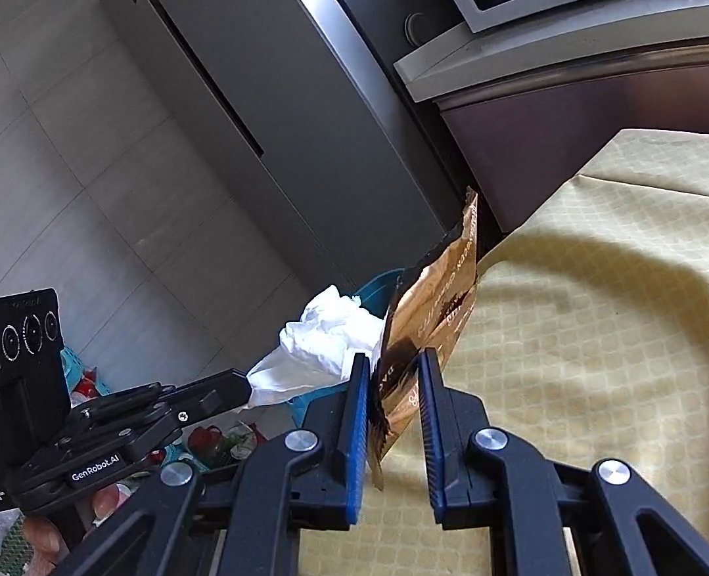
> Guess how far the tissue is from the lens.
20.3 cm.
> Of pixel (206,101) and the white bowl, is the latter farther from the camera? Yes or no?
I don't see a white bowl.
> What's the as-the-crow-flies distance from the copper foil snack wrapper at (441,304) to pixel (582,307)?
14.2 cm.
